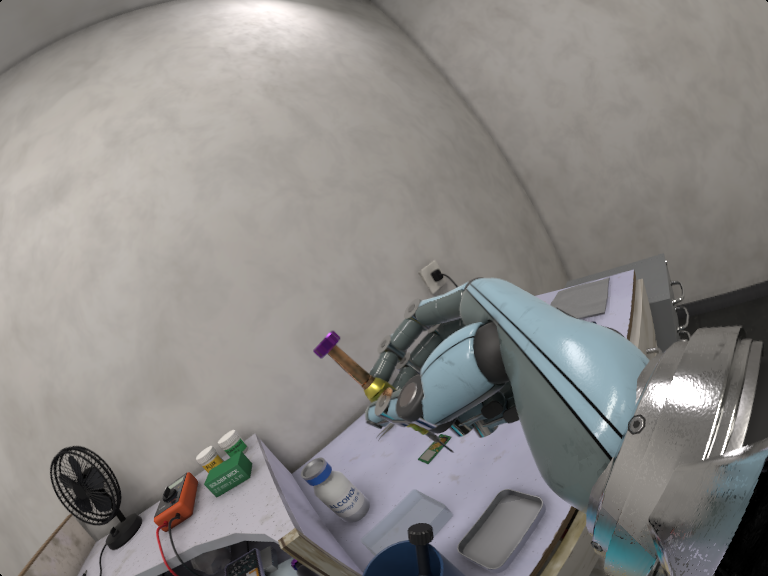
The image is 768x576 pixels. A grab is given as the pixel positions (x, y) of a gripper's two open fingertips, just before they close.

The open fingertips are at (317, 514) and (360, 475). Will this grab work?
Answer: No

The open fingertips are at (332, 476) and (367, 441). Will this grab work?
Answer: No

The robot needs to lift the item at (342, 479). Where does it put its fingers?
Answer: [[310, 496], [344, 467]]

